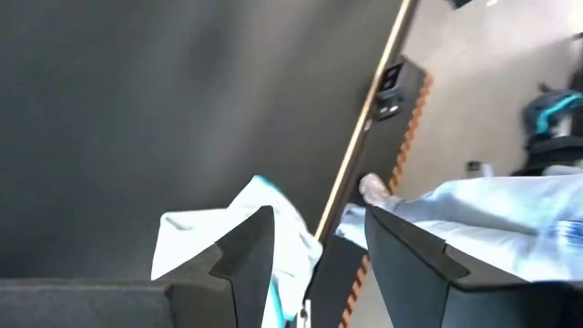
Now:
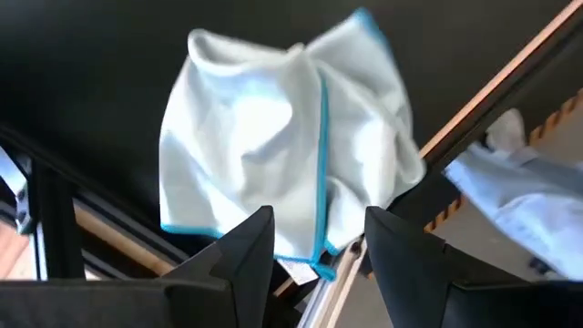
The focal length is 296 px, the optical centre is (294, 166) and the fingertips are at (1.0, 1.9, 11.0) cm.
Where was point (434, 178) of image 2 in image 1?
[332, 240]
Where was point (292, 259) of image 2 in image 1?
out of view
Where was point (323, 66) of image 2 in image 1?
[246, 209]
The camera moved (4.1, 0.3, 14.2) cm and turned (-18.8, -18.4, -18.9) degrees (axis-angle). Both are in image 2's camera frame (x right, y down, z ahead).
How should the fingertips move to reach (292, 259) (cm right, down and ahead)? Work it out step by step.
In image 1: out of view, so can't triangulate
Depth by eye ≈ 23.1 cm
Right of the camera = (x − centre x) × depth / focal length = (292 − 294) × 23.1 / 296 = -0.2 cm
Down from the camera = (y − centre y) × depth / focal length = (259 − 166) × 23.1 / 296 = 7.3 cm
From the fingertips = (right, down, depth) − fingertips = (-0.2, 7.3, 23.1) − (1.0, 1.9, 11.0) = (-1.2, 5.4, 12.1) cm
Between the fingers? no
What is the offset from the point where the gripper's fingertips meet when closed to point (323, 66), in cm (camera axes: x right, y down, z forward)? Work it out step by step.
In image 1: (246, 209)
Lens distortion: small
Without the rotation = (246, 209) rotated by (18.8, 18.4, 18.9) degrees = (346, 110)
Disparity in y = 110 − 66 = 44 px
Pixels from centre = 110 − 166 = -56 px
Depth = (focal length × move down − pixels from centre × move ahead) / disparity = (296 × 0.3 − (-56) × 14.2) / 44 = (88.8 − (-795.2)) / 44 = 884 / 44 = 20.1 cm
Right of the camera = (x − centre x) × depth / focal length = (323 − 294) × 20.1 / 296 = 2.0 cm
Down from the camera = (y − centre y) × depth / focal length = (66 − 166) × 20.1 / 296 = -6.8 cm
From the fingertips = (right, down, depth) − fingertips = (2.0, -6.8, 20.1) − (1.0, 1.9, 11.0) = (1.0, -8.7, 9.1) cm
Between the fingers? no
